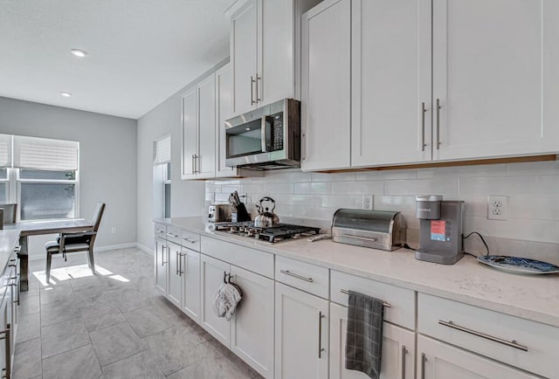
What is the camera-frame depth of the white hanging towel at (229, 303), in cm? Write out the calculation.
Opposite edges: (236, 285), (218, 317)
Real span across the line of sight ≈ 25.6 cm
Apparent span = √((236 - 218)² + (317 - 285)²) = 37 px
Focal length ≈ 270 px
Depth = focal length · real span / apparent span = 270 · 25.6 / 37 = 186.8 cm
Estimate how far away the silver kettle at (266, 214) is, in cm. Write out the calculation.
Opposite edges: (266, 196), (266, 227)
Real span across the line of sight ≈ 24.5 cm
Apparent span = 227 - 196 = 31 px
Depth = focal length · real span / apparent span = 270 · 24.5 / 31 = 213.4 cm
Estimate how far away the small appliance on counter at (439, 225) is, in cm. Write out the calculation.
Opposite edges: (436, 196), (436, 263)
Real span across the line of sight ≈ 32.4 cm
Apparent span = 263 - 196 = 67 px
Depth = focal length · real span / apparent span = 270 · 32.4 / 67 = 130.6 cm
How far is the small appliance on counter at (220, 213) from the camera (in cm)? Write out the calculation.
Opposite edges: (207, 212), (231, 212)
Real span across the line of sight ≈ 25.9 cm
Apparent span = 231 - 207 = 24 px
Depth = focal length · real span / apparent span = 270 · 25.9 / 24 = 291.4 cm
